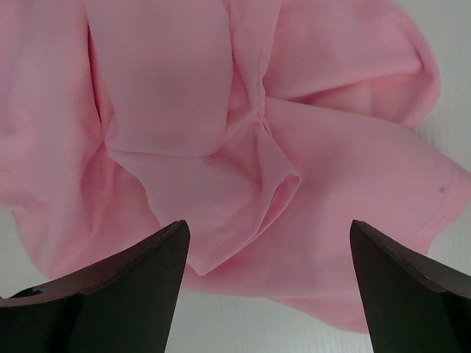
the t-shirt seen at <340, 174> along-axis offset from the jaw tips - 67 mm
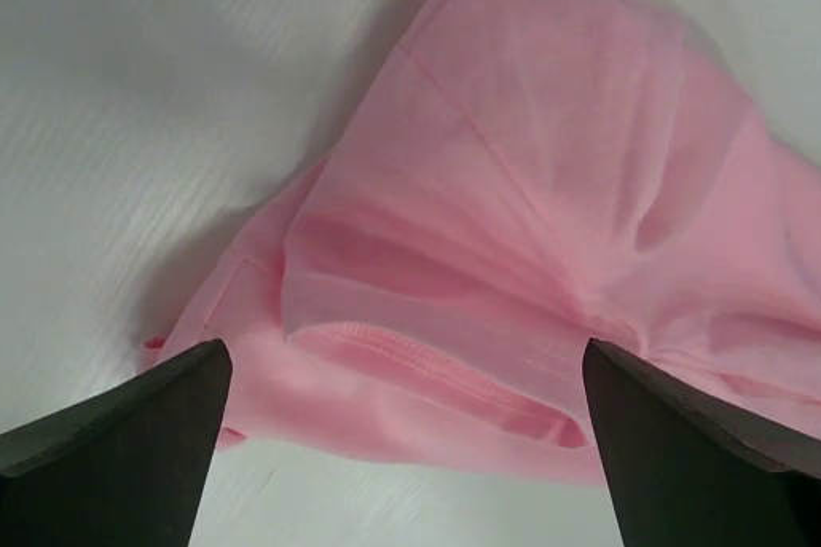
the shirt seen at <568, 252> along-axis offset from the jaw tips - 66 mm
